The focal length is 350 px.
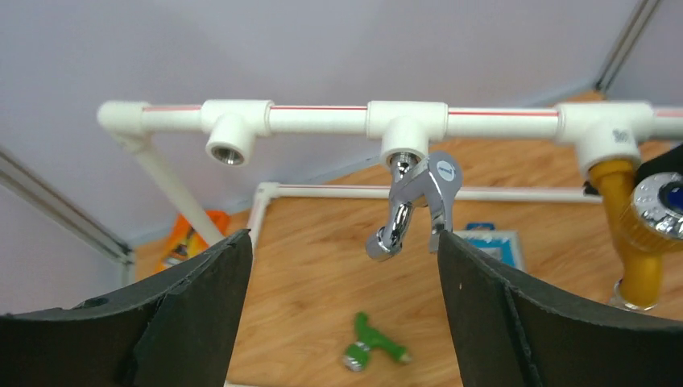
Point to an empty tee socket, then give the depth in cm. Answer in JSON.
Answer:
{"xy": [228, 150], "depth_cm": 30.0}

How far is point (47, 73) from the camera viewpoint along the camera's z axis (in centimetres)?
45.4

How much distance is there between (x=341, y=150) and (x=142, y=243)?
464 mm

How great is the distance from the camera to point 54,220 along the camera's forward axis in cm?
59.3

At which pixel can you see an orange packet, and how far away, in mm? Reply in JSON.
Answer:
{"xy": [186, 243], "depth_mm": 687}

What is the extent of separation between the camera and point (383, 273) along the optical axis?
0.62 m

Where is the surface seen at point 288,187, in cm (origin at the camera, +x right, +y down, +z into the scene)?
(-12.4, -2.0, 73.3)

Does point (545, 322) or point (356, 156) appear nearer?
point (545, 322)

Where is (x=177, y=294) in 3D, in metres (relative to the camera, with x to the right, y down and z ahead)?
(-0.041, 0.023, 0.082)

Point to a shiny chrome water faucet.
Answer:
(411, 205)

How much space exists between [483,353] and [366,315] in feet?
1.65

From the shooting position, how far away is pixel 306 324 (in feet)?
1.92

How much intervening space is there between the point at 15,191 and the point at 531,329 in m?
0.72

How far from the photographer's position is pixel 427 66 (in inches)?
26.34

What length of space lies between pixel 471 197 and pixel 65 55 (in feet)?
2.22

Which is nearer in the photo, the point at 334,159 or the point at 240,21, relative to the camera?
the point at 240,21

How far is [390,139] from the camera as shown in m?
0.27

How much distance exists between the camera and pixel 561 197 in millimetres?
648

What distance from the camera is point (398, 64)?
0.64m

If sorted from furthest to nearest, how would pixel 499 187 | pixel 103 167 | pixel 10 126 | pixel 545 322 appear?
pixel 499 187, pixel 103 167, pixel 10 126, pixel 545 322
